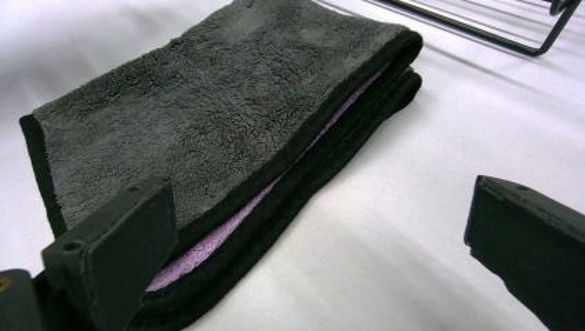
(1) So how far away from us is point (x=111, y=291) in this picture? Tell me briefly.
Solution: Estimated at 0.061 m.
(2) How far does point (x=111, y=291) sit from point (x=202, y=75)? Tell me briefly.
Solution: Somewhere around 0.149 m.
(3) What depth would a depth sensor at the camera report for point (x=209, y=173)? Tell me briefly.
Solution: Roughly 0.142 m.
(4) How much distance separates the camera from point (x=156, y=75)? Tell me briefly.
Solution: About 0.192 m.
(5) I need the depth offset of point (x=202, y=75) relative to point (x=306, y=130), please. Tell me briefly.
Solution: 0.041 m behind.
